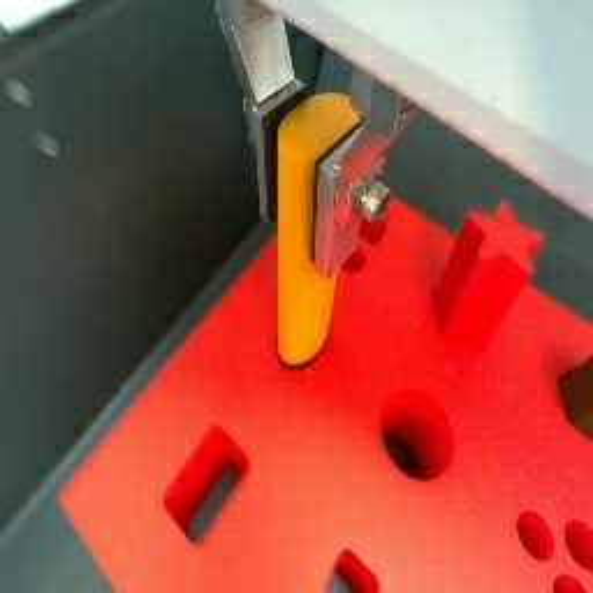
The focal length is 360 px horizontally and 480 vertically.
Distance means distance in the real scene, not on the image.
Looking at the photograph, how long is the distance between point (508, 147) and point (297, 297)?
107mm

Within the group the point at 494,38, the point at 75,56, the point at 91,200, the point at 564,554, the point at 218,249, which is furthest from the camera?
the point at 218,249

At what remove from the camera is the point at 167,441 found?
17.3 centimetres

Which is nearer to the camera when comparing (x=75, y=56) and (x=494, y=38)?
(x=494, y=38)

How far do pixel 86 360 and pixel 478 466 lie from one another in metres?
0.22

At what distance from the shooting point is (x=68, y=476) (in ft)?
0.69

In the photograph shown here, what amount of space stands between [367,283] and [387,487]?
90 mm

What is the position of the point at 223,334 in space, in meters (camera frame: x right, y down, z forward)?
(-0.037, 0.016, 0.200)

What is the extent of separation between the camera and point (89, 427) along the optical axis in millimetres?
224

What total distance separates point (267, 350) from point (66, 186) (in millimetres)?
123

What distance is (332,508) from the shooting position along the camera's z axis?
16.0 centimetres

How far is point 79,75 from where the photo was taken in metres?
0.18

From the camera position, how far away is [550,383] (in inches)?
7.50

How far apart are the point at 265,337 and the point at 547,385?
0.15 m

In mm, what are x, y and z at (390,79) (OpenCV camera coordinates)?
(21, -33, 74)

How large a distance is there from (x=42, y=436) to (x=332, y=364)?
0.545 ft

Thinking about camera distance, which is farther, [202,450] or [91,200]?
[91,200]

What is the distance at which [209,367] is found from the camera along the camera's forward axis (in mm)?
191

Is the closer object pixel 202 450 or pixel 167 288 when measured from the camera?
pixel 202 450

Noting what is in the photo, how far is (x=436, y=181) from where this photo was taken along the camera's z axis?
0.29 meters

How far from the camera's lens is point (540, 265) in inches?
10.26

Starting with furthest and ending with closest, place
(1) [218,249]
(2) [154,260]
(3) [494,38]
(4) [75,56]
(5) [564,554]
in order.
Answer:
1. (1) [218,249]
2. (2) [154,260]
3. (4) [75,56]
4. (5) [564,554]
5. (3) [494,38]

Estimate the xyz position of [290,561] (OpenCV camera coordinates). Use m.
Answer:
(0.000, 0.083, 0.150)
